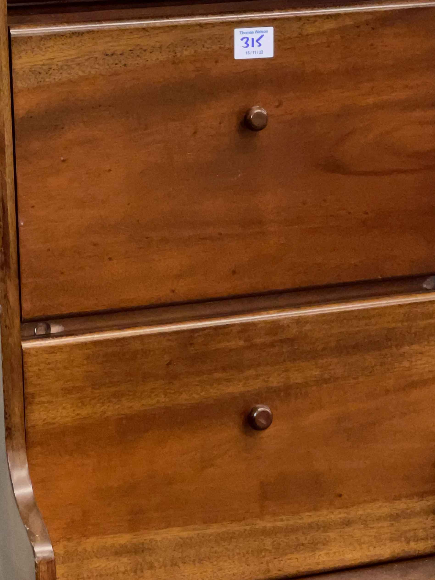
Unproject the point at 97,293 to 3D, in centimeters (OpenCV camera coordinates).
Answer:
(-13, 0, 132)

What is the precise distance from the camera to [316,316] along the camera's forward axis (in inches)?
55.9

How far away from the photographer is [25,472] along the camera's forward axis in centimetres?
131

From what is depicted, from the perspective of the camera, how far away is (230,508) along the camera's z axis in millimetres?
1424

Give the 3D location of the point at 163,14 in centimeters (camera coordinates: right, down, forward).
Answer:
(-6, -29, 130)

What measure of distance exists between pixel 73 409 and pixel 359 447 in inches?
13.8

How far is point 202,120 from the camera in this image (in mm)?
1327

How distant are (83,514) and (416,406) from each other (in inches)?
16.3

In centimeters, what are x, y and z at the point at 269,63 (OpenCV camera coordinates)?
(6, -24, 134)

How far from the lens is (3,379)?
4.27 feet

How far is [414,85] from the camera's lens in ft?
4.63

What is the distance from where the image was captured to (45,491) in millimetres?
1342

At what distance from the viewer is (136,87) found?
129 centimetres

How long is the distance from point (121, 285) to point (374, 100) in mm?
351

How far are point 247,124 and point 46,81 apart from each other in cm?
22

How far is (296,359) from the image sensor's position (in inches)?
56.0

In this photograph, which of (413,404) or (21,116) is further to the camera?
(413,404)

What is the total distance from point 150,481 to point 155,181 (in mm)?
334

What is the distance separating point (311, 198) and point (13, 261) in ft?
1.12
